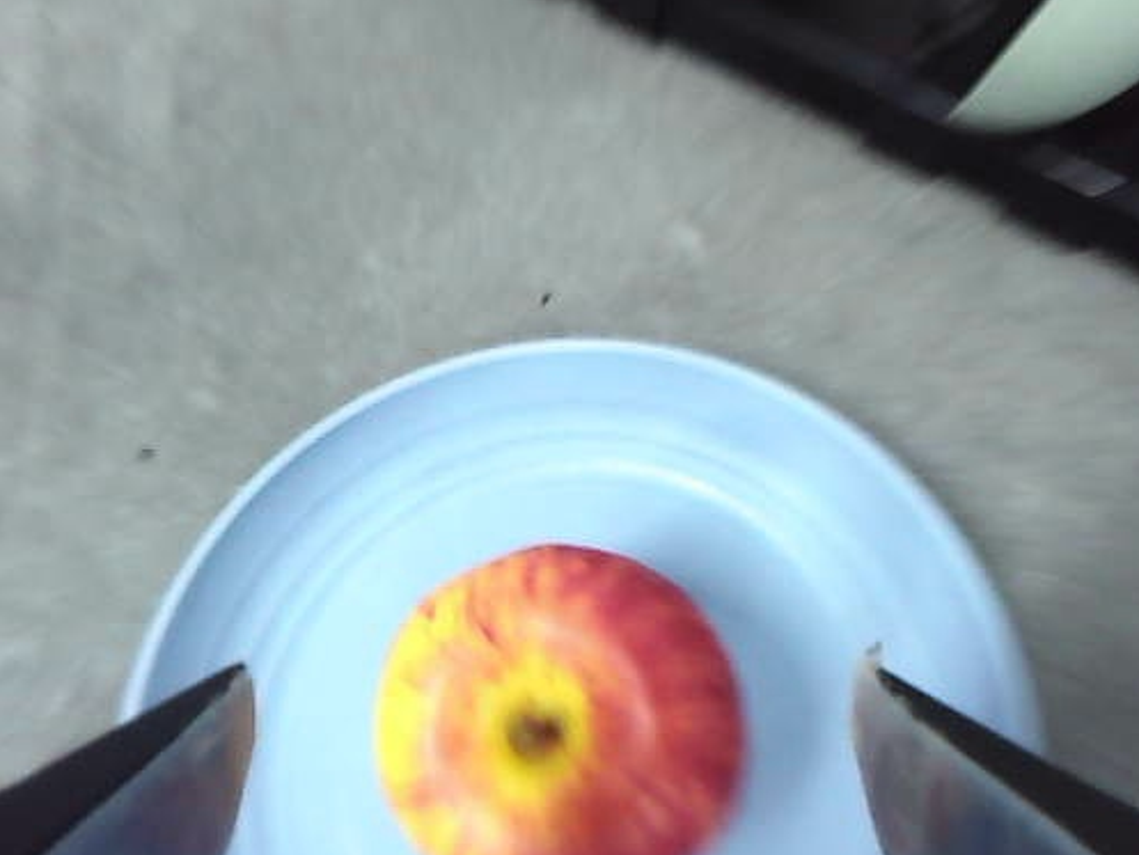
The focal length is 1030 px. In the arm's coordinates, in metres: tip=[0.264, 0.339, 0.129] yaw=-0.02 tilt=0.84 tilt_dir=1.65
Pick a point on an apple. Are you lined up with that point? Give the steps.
Apple: at (558, 727)
Where the gripper would land, going straight down: (586, 764)
Gap right in the picture ≈ -0.004 m
Gap up in the picture ≈ 0.006 m
Picture right, in the arm's axes = (cos(yaw), sin(yaw)) = (cos(-0.02), sin(-0.02)) = (1.000, -0.020)
Picture up, in the arm's axes = (-sin(yaw), cos(yaw)) = (0.020, 1.000)
Move = gap right × picture right + gap up × picture up = -0.004 × (1.000, -0.020) + 0.006 × (0.020, 1.000) = (-0.004, 0.006) m
Target = tip + move = (0.264, 0.339) + (-0.004, 0.006) = (0.260, 0.345) m
Distance to move = √((-0.004)² + 0.006²) = 0.007 m
Lined up (within 0.02 m)? 0.007 < 0.02, so yes
